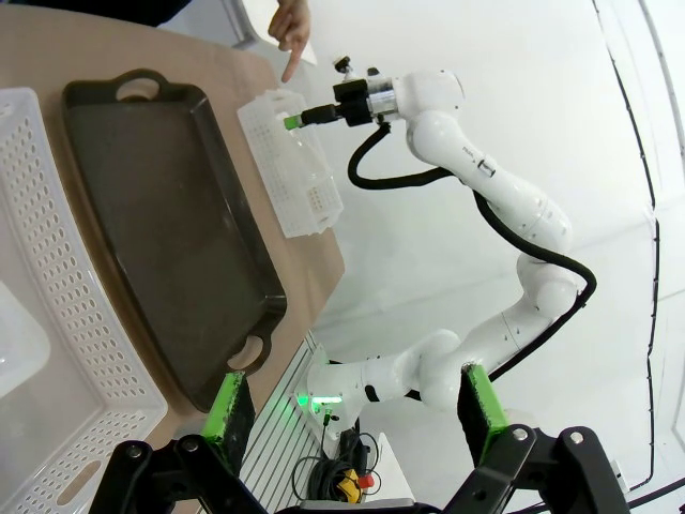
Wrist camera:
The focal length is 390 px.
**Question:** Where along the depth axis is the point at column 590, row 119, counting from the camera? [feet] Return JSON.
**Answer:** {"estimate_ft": 4.2}

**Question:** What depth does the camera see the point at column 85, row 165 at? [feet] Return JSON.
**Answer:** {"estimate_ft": 1.1}

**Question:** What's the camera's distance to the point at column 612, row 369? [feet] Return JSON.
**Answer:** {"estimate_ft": 5.4}

